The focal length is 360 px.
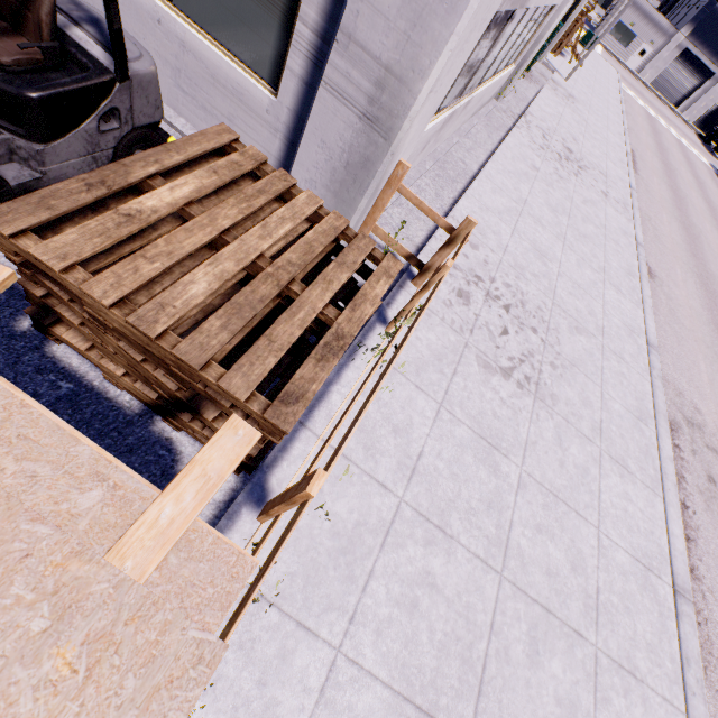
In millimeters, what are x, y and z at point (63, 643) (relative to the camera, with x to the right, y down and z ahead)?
(-776, 746, 942)

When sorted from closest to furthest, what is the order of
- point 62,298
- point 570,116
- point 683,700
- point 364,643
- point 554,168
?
point 62,298
point 364,643
point 683,700
point 554,168
point 570,116

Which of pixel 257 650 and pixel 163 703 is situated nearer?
pixel 163 703

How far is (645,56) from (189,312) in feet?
231

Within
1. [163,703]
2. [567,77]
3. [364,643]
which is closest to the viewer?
[163,703]

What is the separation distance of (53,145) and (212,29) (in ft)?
7.52

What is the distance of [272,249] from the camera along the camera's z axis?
2912 millimetres

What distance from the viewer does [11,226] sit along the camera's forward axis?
1.88 m

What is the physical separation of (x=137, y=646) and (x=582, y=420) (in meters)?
5.83

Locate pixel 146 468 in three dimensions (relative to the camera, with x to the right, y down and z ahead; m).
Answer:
(-1.63, 0.84, 2.75)

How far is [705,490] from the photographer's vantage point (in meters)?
6.38

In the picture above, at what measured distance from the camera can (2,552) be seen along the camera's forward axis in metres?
0.97

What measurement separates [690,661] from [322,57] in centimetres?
753

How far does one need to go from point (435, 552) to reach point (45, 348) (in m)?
3.72

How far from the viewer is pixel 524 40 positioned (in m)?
9.58

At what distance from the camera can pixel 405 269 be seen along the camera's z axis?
17.6ft

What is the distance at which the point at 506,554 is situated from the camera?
11.9 feet

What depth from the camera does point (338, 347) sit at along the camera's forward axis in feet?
8.04

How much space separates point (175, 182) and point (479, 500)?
156 inches

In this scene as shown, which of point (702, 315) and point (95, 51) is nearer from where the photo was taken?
point (95, 51)

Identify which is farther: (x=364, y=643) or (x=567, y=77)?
(x=567, y=77)

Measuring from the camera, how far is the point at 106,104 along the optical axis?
10.2 ft

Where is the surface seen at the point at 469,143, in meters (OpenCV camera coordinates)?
(2.78, -5.43, 9.02)
